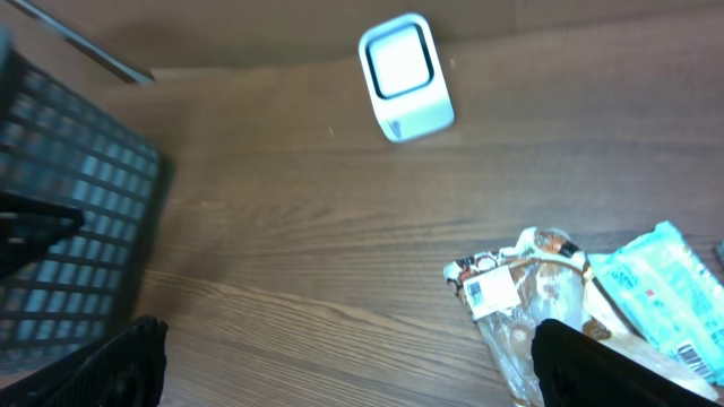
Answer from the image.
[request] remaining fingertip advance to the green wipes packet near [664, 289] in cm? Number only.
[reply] 18.0
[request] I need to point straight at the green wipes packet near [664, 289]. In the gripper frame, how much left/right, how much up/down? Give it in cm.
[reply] right: 25.8, down: 12.5
